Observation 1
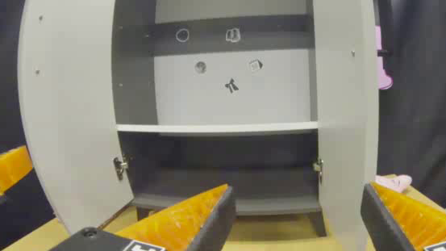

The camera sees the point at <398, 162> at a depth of 928 mm.
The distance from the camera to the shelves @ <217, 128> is 524 mm.
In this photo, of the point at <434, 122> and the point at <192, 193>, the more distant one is the point at <434, 122>.
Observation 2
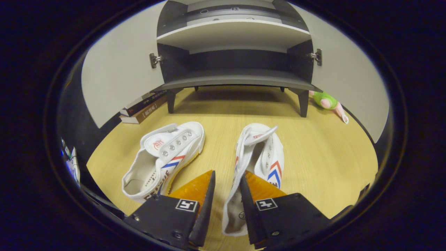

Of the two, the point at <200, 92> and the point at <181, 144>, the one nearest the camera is the point at <181, 144>.
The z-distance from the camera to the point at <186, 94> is 508 mm.
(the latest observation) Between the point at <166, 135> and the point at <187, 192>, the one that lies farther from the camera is the point at <166, 135>.
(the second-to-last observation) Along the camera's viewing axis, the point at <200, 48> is 775 mm out.
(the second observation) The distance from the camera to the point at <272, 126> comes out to 275 mm.
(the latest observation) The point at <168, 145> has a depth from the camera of 146 mm.
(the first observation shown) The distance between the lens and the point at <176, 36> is 780 mm.
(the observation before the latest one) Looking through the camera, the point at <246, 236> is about 591 mm away.
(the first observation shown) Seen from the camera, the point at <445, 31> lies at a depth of 728 mm.
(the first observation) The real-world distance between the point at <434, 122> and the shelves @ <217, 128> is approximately 963 mm.
